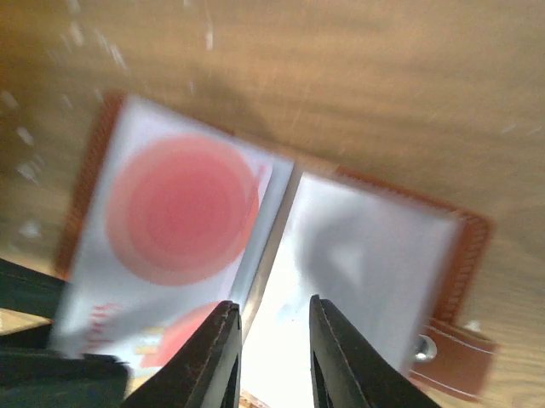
[INFO] the red-and-white credit card seen at <183, 212> observed depth: 12.9 centimetres
[INFO] sensor-to-reddish-brown card holder seen at <473, 246> distance: 13.0 centimetres
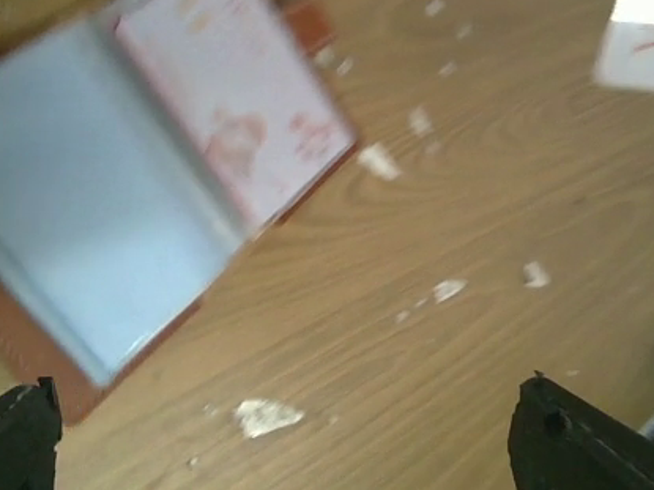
[INFO] the point at <10, 30> observed depth: 18.3 centimetres
[INFO] sensor-to-card holder seen at <115, 186> distance: 19.4 centimetres
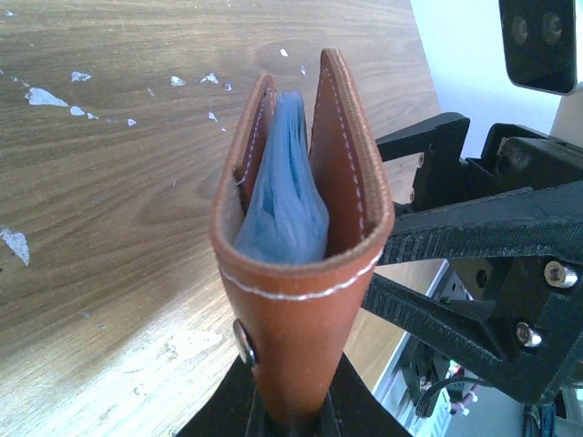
[INFO] the reddish-brown stitched leather card holder seen at <305, 273> observed depth: 4.1 centimetres
[INFO] sensor-to-point at <115, 411> distance: 14.5 centimetres
